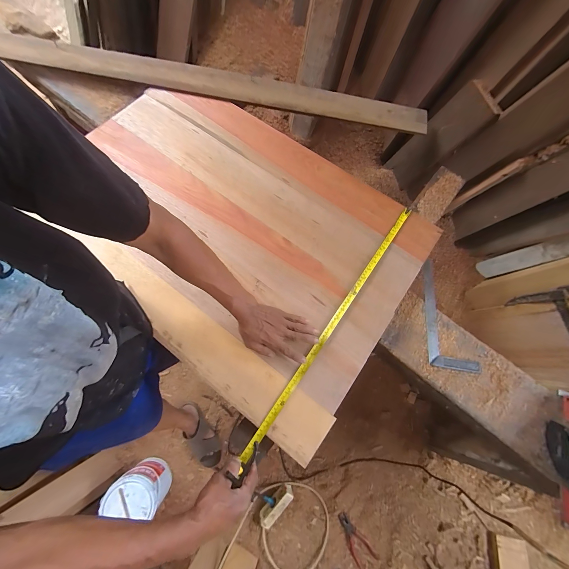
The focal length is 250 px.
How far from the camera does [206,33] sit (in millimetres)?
1131

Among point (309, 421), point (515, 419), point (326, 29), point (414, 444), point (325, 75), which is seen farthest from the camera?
point (414, 444)

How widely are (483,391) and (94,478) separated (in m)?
1.36

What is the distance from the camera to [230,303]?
497mm

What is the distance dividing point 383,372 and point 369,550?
657 mm

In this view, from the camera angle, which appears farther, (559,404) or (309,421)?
(559,404)

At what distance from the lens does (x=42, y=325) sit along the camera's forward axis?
9.93 inches

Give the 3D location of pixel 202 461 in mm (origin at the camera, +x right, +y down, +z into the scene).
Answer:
(-341, 735, 1049)

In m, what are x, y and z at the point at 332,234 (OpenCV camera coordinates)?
(0.129, -0.134, 0.676)

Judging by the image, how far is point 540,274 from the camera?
0.87 meters

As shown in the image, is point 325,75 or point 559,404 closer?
point 559,404

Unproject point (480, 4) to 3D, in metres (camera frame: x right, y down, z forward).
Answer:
(0.556, -0.795, 0.715)

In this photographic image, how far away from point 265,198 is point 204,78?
0.46 meters

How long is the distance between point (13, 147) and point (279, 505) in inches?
49.49

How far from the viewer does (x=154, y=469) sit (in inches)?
38.87

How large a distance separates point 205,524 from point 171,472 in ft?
2.93

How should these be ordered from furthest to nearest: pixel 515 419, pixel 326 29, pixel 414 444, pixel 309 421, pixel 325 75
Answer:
pixel 414 444 > pixel 325 75 > pixel 326 29 > pixel 515 419 > pixel 309 421

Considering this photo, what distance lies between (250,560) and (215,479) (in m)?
0.87

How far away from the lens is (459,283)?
1.06m

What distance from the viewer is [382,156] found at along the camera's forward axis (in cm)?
105.3

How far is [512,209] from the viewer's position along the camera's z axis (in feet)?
2.86

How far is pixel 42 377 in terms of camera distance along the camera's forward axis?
273 millimetres
